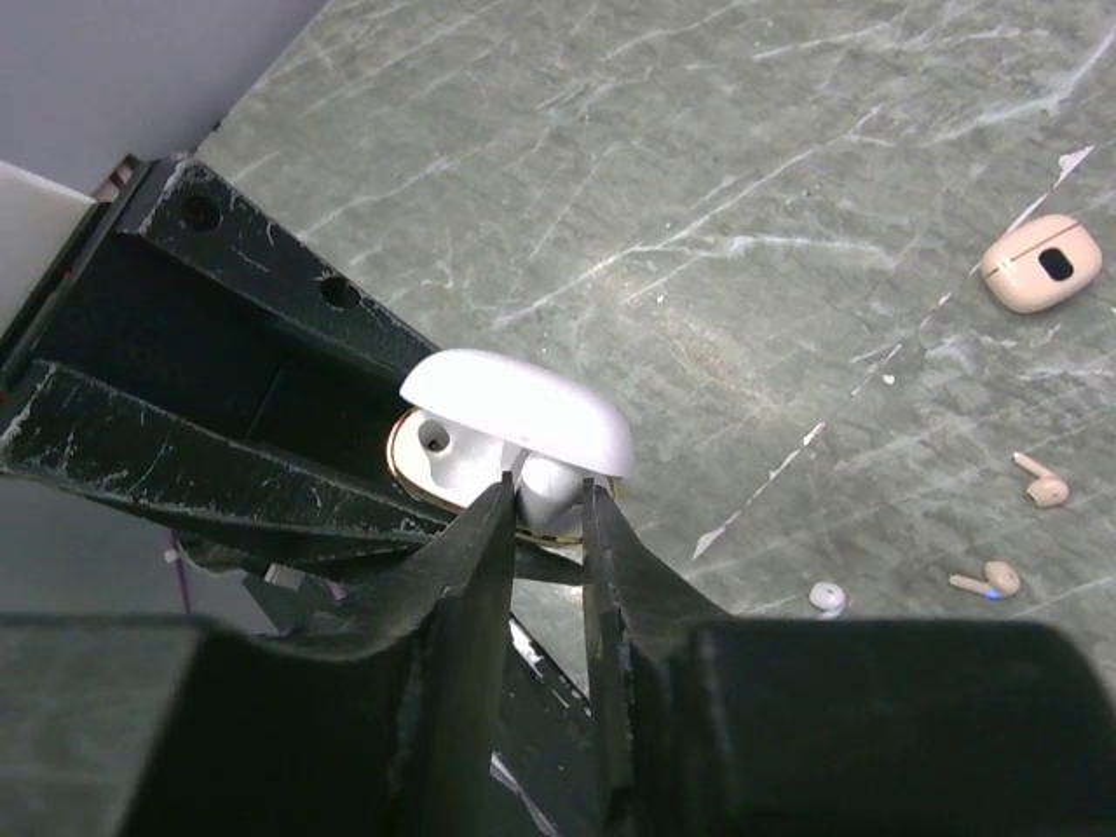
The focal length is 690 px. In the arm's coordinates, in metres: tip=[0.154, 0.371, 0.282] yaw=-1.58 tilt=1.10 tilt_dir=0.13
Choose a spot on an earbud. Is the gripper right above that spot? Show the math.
Earbud: pixel (1048, 492)
Where the gripper would land: (553, 501)
Error right in the picture: about 0.187 m
Error up in the picture: about 0.022 m
Picture right, in the arm's axes = (cos(yaw), sin(yaw)) = (cos(-1.58), sin(-1.58)) = (-0.009, -1.000)
Picture up, in the arm's axes = (-sin(yaw), cos(yaw)) = (1.000, -0.009)
Move = error right * picture right + error up * picture up = 0.187 * (-0.009, -1.000) + 0.022 * (1.000, -0.009) = (0.020, -0.187) m
Target = tip + move = (0.154, 0.371) + (0.020, -0.187) = (0.174, 0.184) m
Distance to move = sqrt(0.020^2 + (-0.187)^2) = 0.188 m
Lined up (within 0.02 m)? 0.188 >= 0.02, so no
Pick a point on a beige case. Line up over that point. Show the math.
Beige case: pixel (1048, 260)
Where the gripper would land: (553, 501)
Error right in the picture: about 0.196 m
Error up in the picture: about 0.143 m
Picture right, in the arm's axes = (cos(yaw), sin(yaw)) = (cos(-1.58), sin(-1.58)) = (-0.009, -1.000)
Picture up, in the arm's axes = (-sin(yaw), cos(yaw)) = (1.000, -0.009)
Move = error right * picture right + error up * picture up = 0.196 * (-0.009, -1.000) + 0.143 * (1.000, -0.009) = (0.141, -0.197) m
Target = tip + move = (0.154, 0.371) + (0.141, -0.197) = (0.295, 0.174) m
Distance to move = sqrt(0.141^2 + (-0.197)^2) = 0.242 m
Already lined up (within 0.02 m)? 0.242 >= 0.02, so no
